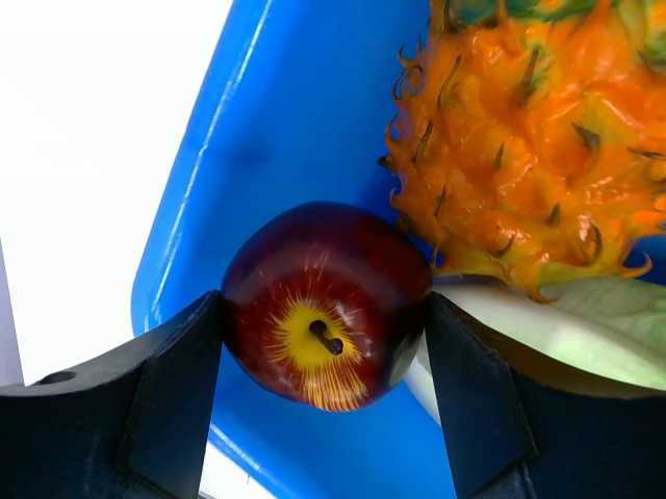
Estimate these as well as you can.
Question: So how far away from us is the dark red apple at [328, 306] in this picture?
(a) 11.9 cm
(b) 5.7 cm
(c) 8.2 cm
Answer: a

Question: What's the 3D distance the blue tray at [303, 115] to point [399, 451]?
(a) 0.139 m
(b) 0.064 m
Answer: a

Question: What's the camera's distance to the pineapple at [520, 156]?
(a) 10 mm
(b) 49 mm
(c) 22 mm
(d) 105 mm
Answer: d

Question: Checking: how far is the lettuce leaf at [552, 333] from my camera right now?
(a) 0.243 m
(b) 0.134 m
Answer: b

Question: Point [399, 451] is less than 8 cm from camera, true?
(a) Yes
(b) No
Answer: b

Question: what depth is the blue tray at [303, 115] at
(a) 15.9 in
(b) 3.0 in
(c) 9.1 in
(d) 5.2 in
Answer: d

